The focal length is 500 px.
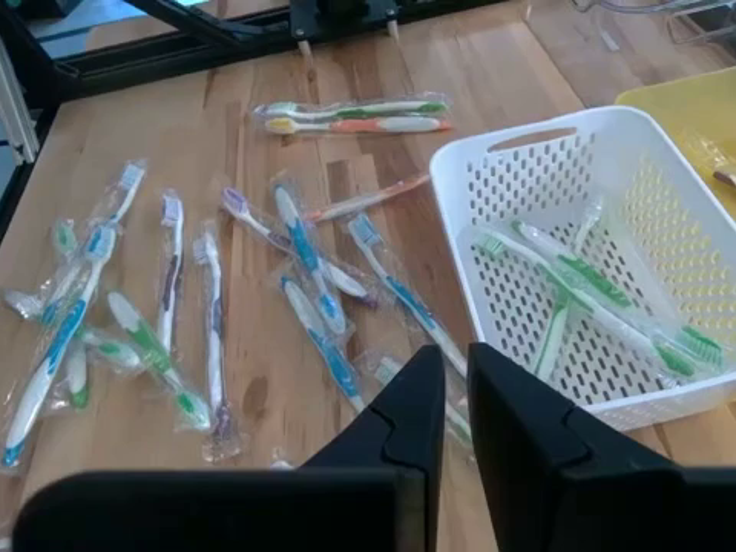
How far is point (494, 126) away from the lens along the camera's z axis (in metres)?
0.454

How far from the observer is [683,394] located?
20.8cm

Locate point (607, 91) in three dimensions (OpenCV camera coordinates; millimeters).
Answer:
(227, -175, 448)

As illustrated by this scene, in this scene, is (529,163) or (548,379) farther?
(529,163)

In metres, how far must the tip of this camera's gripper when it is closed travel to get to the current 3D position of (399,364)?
0.228

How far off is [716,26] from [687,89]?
0.186 metres

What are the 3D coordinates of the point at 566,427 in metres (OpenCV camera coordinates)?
(0.027, 0.020, 0.065)

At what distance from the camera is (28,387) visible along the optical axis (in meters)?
0.364

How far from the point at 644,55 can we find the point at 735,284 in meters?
0.324

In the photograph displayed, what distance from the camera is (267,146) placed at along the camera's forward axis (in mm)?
501

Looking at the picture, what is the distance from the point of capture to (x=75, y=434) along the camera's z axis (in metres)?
0.354

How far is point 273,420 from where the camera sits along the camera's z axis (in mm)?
329

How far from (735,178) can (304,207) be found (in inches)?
13.64

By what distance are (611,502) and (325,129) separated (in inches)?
19.18

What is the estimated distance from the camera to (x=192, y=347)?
37.6cm

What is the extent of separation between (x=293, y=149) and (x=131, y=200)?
0.159 m

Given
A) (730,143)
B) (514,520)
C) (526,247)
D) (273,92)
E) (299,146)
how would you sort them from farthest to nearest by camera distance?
(273,92) → (299,146) → (730,143) → (526,247) → (514,520)

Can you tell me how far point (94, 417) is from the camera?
35.9 cm

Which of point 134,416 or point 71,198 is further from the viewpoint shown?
point 71,198

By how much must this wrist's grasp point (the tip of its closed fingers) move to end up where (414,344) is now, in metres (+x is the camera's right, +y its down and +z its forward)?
(0.012, 0.028, 0.233)

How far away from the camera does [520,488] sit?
6.8 cm

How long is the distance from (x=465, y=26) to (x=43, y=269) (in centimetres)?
49.5

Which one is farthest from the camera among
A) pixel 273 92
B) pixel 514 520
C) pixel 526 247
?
pixel 273 92

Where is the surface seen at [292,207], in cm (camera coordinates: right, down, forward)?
(-6.4, -5.9, 43.4)

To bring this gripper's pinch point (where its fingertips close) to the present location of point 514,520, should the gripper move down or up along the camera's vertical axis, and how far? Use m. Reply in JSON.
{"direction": "down", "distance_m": 0.018}

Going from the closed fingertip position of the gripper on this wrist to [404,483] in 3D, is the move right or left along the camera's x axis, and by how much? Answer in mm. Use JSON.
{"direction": "left", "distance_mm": 18}

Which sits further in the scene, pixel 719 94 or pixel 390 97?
pixel 390 97
